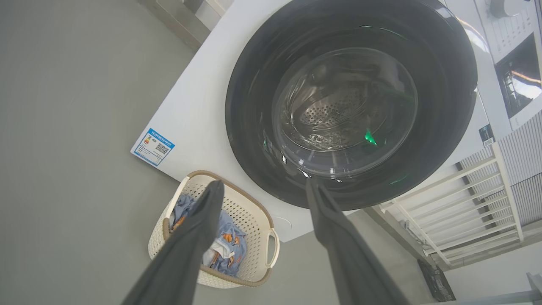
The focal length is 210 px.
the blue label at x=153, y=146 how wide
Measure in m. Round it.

0.07 meters

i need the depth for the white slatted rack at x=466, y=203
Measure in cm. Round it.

154 centimeters

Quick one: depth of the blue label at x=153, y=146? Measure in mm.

508 millimeters

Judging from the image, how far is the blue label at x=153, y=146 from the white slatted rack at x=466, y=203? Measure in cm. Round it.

210 centimeters

